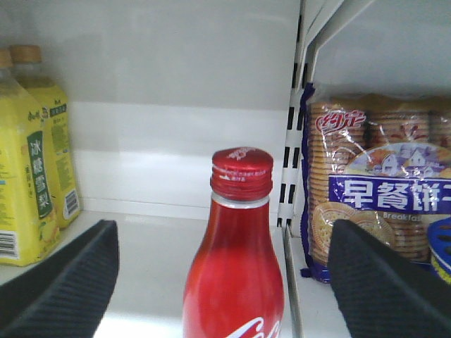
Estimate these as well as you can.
nearest to gripper (the coke at [234, 288] | the biscuit pack at [376, 167])	the coke
TCP approach offset of the yellow label at [29, 227]	8 inches
gripper lateral delta to the yellow label at [29, 227]	8 inches to the left
